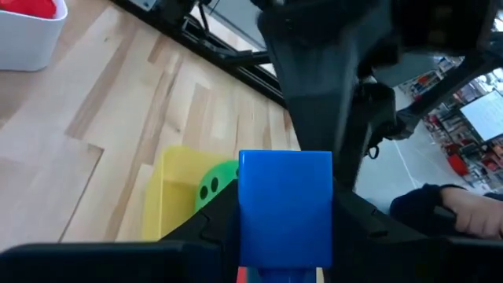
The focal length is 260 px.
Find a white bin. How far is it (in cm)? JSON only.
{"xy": [30, 32], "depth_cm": 24.7}
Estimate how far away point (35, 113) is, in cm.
27.0
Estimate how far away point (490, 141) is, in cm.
356.8
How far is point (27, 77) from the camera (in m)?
0.284
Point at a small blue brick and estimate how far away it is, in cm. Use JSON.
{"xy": [285, 193], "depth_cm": 8.3}
